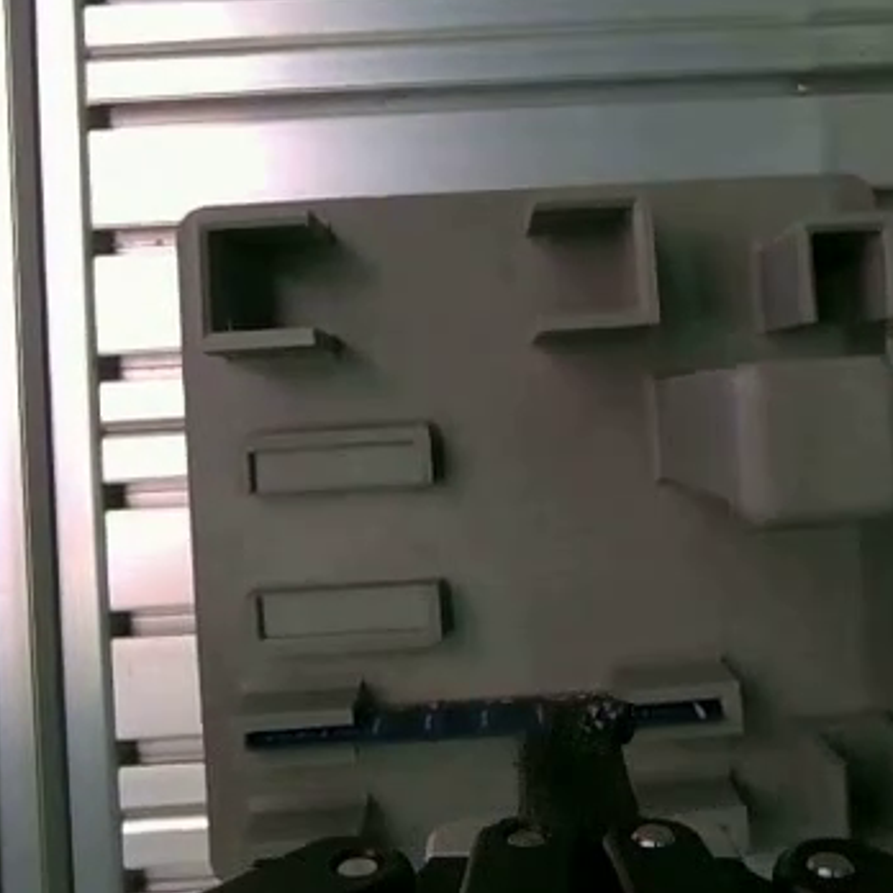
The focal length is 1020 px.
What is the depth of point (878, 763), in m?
0.291
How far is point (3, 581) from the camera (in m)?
0.312
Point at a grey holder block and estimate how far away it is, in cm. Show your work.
Pixel: (786, 442)
Edges: (772, 362), (785, 525)
Apparent size = sqrt((785 - 772)^2 + (525 - 362)^2) = 164 px
True size: about 2.8 cm
Distance from the camera = focal length * true size / apparent size = 1020 * 2.8 / 164 = 17.4 cm
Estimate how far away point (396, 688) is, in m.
0.308
